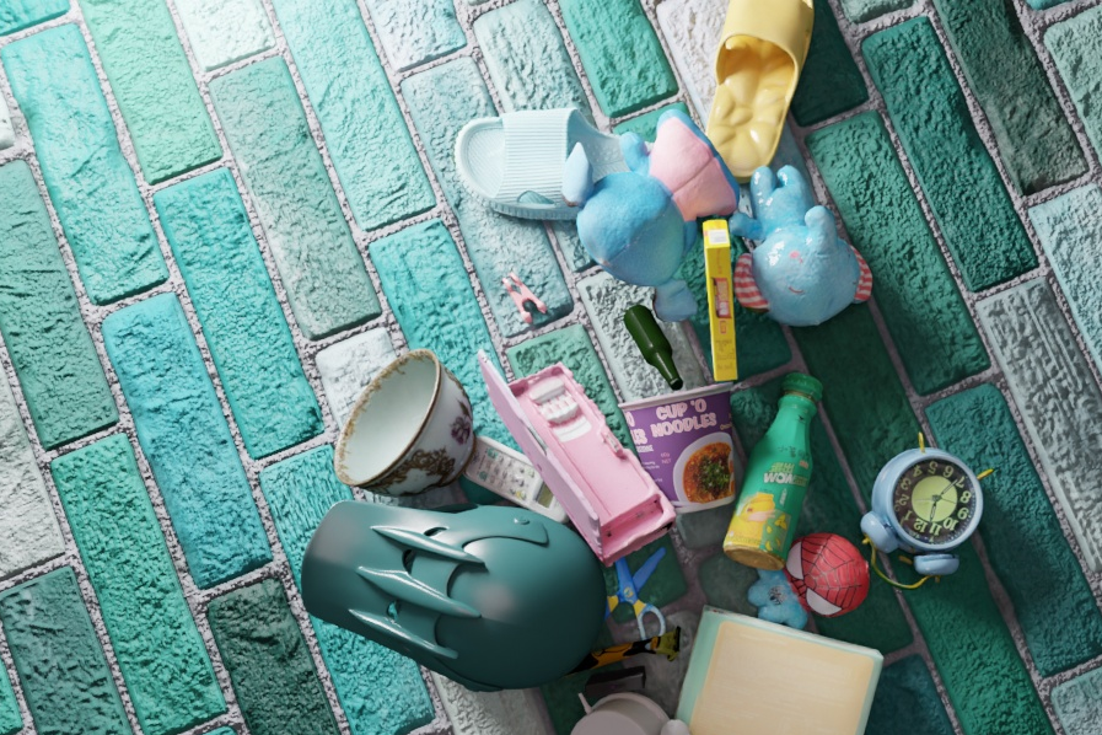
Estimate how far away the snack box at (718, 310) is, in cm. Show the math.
Edge pixels: (716, 219), (726, 381)
True size ≈ 16.9 cm
Size in the image = √((726 - 716)² + (381 - 219)²) = 162 px
Focal length ≈ 1130 px
Depth = focal length · true size / size in the image = 1130 · 16.9 / 162 = 117.9 cm
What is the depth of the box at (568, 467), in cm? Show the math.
Edge pixels: (483, 351), (632, 552)
True size ≈ 25.0 cm
Size in the image = √((632 - 483)² + (552 - 351)²) = 250 px
Depth = focal length · true size / size in the image = 1130 · 25.0 / 250 = 113.0 cm
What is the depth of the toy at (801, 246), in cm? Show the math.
Edge pixels: (791, 165), (793, 326)
True size ≈ 17.2 cm
Size in the image = √((793 - 791)² + (326 - 165)²) = 161 px
Depth = focal length · true size / size in the image = 1130 · 17.2 / 161 = 120.7 cm
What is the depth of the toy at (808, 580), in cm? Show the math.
Edge pixels: (747, 590), (869, 590)
True size ≈ 12.8 cm
Size in the image = 869 - 747 = 122 px
Depth = focal length · true size / size in the image = 1130 · 12.8 / 122 = 118.6 cm
